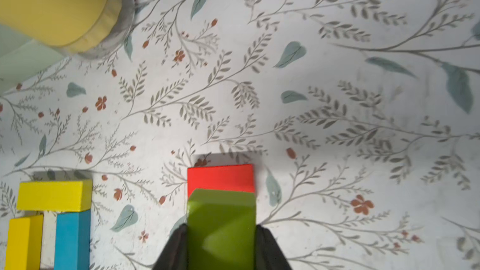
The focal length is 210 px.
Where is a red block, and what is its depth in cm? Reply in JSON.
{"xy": [228, 178], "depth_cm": 18.3}
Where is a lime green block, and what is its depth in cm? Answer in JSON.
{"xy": [221, 219], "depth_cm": 8.8}
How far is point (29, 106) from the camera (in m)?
0.280
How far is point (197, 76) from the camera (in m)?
0.225
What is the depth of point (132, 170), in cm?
22.5
